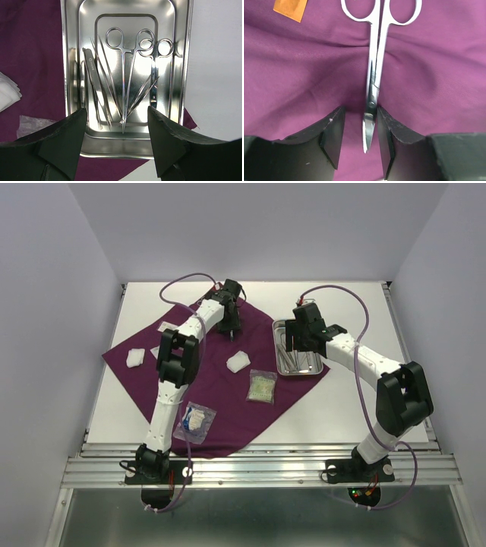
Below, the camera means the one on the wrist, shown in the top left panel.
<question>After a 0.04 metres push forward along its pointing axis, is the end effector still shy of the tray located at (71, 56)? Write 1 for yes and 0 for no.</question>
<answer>1</answer>
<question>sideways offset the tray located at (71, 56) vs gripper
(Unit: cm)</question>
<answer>6.4 centimetres to the left</answer>
